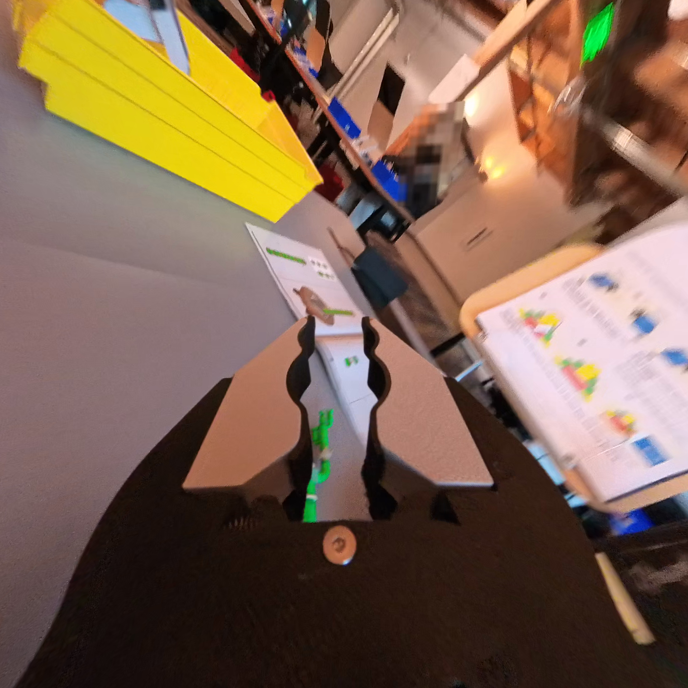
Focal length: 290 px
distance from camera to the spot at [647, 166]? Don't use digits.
three thousand two hundred forty-eight millimetres
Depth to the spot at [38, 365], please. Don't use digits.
one hundred fifty-seven millimetres
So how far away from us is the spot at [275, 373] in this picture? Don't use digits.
ninety-five millimetres
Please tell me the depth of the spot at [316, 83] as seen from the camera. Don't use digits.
two thousand nine hundred nineteen millimetres
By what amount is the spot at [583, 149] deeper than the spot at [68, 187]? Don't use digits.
four thousand two hundred thirty-three millimetres
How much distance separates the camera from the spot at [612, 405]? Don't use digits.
three hundred seventy-nine millimetres
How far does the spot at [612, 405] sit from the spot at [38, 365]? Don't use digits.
five hundred sixty-eight millimetres
